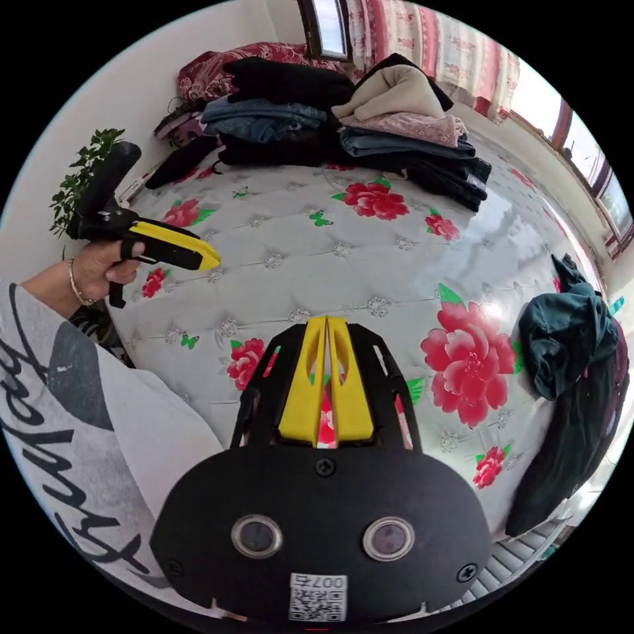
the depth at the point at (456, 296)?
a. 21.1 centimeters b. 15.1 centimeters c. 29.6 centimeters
c. 29.6 centimeters
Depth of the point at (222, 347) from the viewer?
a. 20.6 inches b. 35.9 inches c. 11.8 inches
c. 11.8 inches
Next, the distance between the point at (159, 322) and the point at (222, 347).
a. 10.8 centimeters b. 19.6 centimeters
b. 19.6 centimeters
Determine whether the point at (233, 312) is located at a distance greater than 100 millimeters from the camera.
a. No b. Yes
b. Yes
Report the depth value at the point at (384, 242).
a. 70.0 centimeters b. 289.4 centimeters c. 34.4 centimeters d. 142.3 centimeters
c. 34.4 centimeters
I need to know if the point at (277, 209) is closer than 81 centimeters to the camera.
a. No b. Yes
b. Yes
